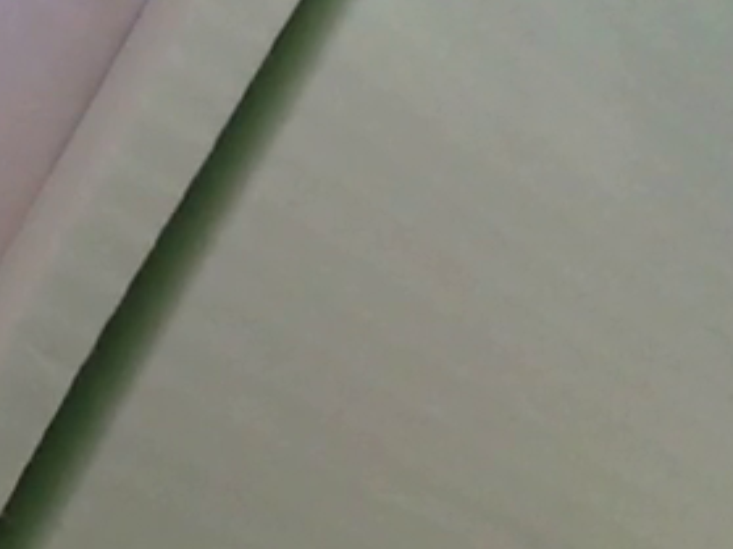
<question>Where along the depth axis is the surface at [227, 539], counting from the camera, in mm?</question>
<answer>Roughly 77 mm.</answer>
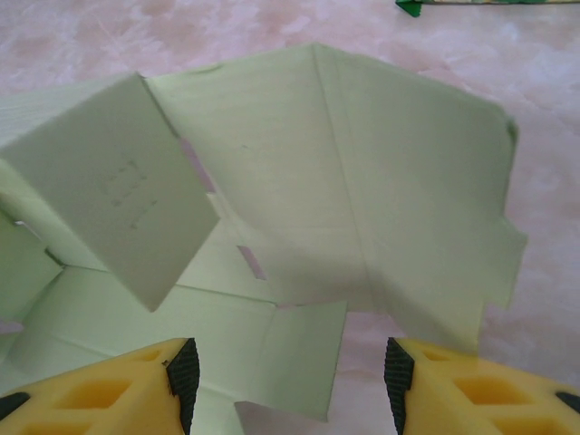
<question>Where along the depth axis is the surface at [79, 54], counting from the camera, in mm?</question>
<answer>Roughly 344 mm.</answer>
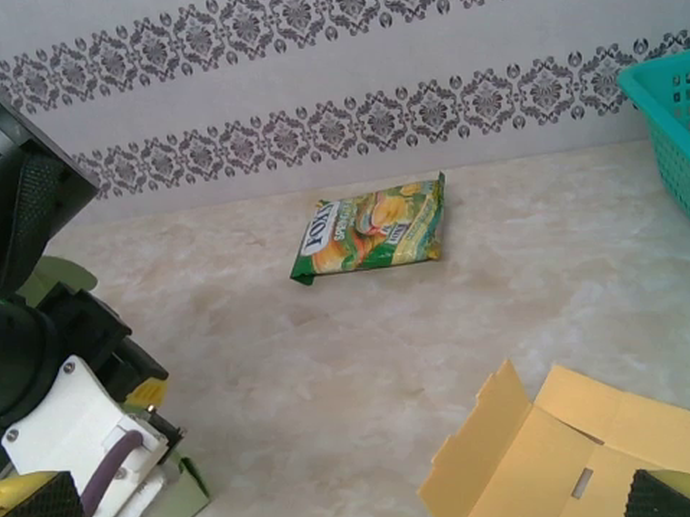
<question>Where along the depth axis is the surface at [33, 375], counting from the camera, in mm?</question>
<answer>Roughly 259 mm.</answer>
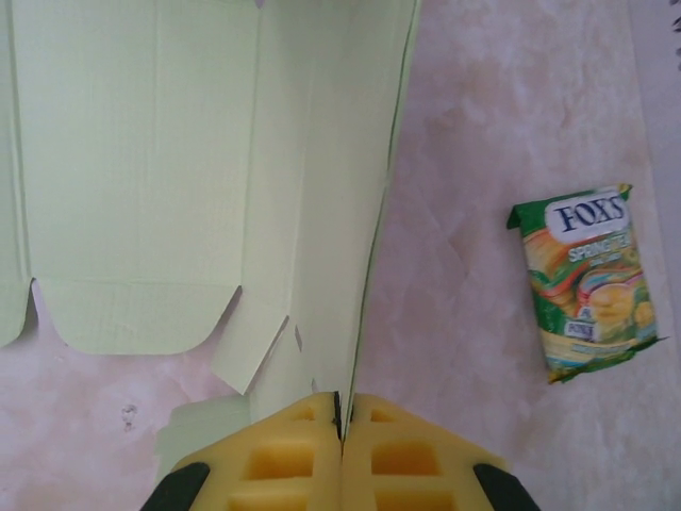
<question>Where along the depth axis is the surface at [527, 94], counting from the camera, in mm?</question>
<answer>Roughly 349 mm.</answer>
